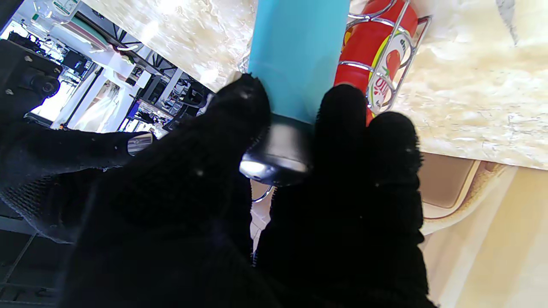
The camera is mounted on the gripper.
Prompt: Camera-to-point at x=397, y=44 range?
Response: The camera is 169 millimetres from the point at x=397, y=44.

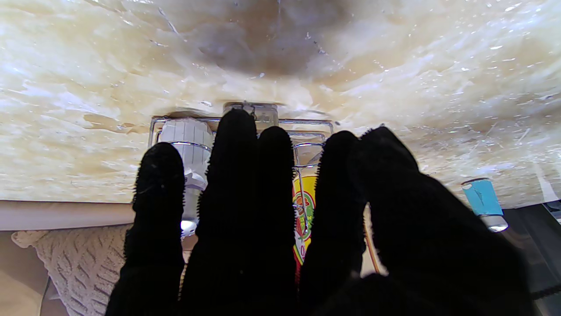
Prompt: Camera-to-point at x=486, y=63 range?
Response: The camera is 174 millimetres from the point at x=486, y=63.

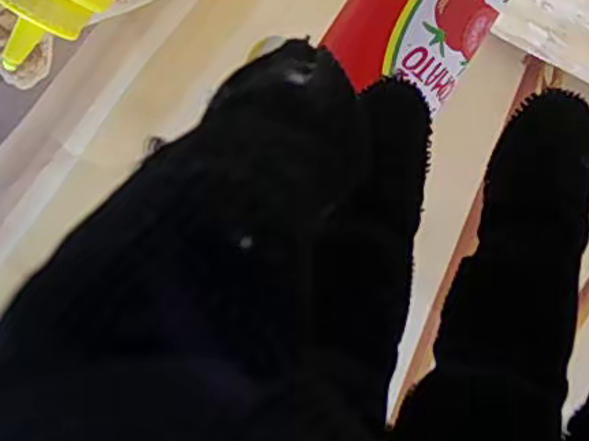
Prompt: Camera-to-point at x=570, y=8 range?
Response: The camera is 312 millimetres from the point at x=570, y=8.

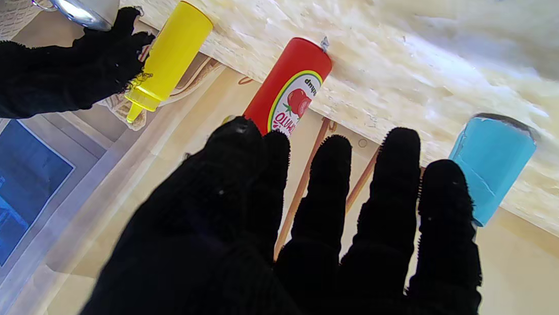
Prompt: Camera-to-point at x=172, y=56 range?
Response: The camera is 327 millimetres from the point at x=172, y=56.

